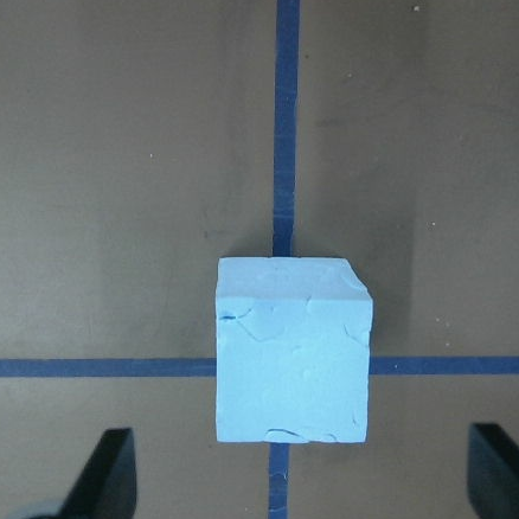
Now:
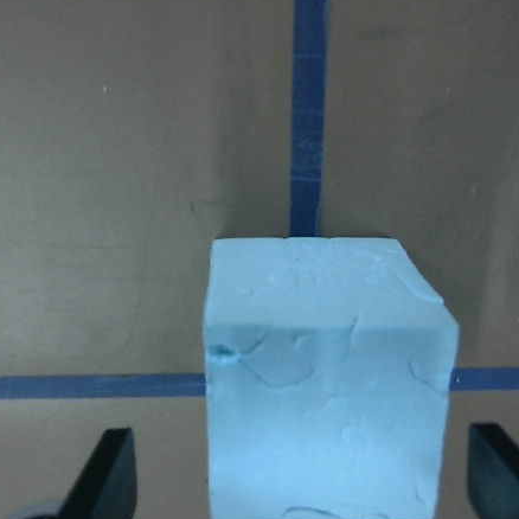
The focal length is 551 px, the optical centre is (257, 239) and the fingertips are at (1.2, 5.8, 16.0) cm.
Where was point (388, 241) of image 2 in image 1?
[339, 259]
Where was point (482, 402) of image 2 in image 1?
[414, 383]
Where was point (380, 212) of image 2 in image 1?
[335, 240]
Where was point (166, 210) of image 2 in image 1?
[188, 236]
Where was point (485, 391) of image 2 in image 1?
[416, 375]
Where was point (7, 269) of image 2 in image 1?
[74, 277]
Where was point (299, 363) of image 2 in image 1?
[275, 324]
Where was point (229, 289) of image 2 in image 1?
[231, 282]
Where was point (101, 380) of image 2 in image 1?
[135, 363]
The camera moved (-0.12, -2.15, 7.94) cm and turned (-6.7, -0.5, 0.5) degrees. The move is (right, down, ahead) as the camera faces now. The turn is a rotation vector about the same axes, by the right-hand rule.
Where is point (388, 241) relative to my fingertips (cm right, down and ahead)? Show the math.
Same point in image 1: (339, 259)
Lens distortion: small
Corrected for the turn = (339, 259) rotated by (6.7, 0.5, -0.5) degrees = (344, 194)
Shift in y = 194 - 241 = -47 px
Pixels from centre = 194 - 239 = -45 px
Depth = (focal length × move down - pixels from centre × move ahead) / shift = (551 × (-2.15) - (-45) × 7.94) / (-47) = (-1184.65 - (-357.3)) / (-47) = -827.35 / (-47) = 17.6 cm
Right of the camera = (x - centre x) × depth / focal length = (388 - 257) × 17.6 / 551 = 4.2 cm
Down from the camera = (y - centre y) × depth / focal length = (241 - 239) × 17.6 / 551 = 0.1 cm
Offset = (right, down, depth) - fingertips = (4.2, 0.1, 17.6) - (1.2, 5.8, 16.0) = (3.0, -5.7, 1.6) cm
Between the fingers? no
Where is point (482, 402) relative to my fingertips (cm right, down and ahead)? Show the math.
Same point in image 1: (414, 383)
Lens distortion: small
Corrected for the turn = (414, 383) rotated by (6.7, 0.5, -0.5) degrees = (416, 315)
Shift in y = 315 - 402 = -87 px
Pixels from centre = 315 - 239 = 76 px
Depth = (focal length × move down - pixels from centre × move ahead) / shift = (551 × (-2.15) - 76 × 7.94) / (-87) = (-1184.65 - 603.44) / (-87) = -1788.09 / (-87) = 20.6 cm
Right of the camera = (x - centre x) × depth / focal length = (482 - 257) × 20.6 / 551 = 8.4 cm
Down from the camera = (y - centre y) × depth / focal length = (402 - 239) × 20.6 / 551 = 6.1 cm
Offset = (right, down, depth) - fingertips = (8.4, 6.1, 20.6) - (1.2, 5.8, 16.0) = (7.2, 0.3, 4.6) cm
Between the fingers? no
